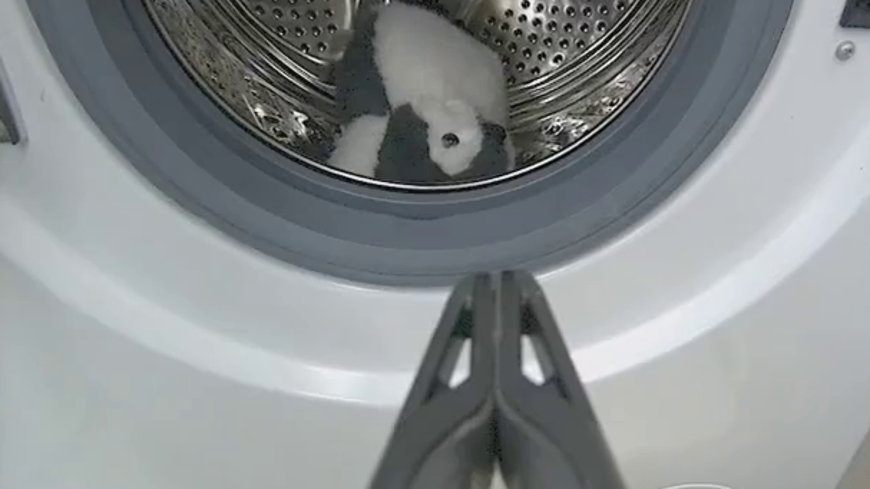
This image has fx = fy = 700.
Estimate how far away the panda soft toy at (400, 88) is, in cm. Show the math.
Real size: about 14.1 cm
Edges: (336, 88), (505, 88)
Size in the image = 505 - 336 = 169 px
Depth = focal length * real size / size in the image = 700 * 14.1 / 169 = 58.4 cm
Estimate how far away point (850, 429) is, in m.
0.47
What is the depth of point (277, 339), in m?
0.42
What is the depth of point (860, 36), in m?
0.32
